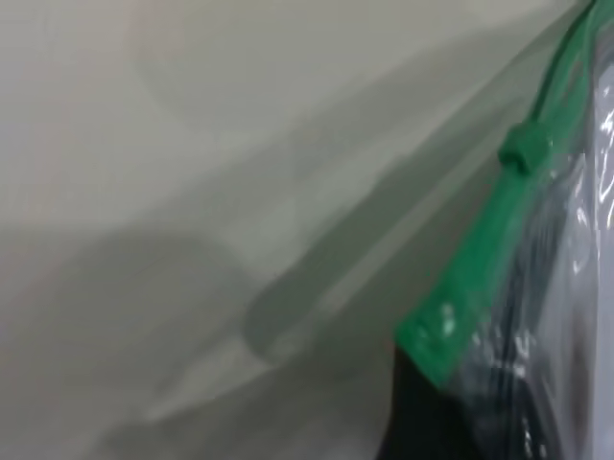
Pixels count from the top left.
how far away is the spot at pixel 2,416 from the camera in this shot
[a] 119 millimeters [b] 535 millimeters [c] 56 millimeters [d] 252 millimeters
a
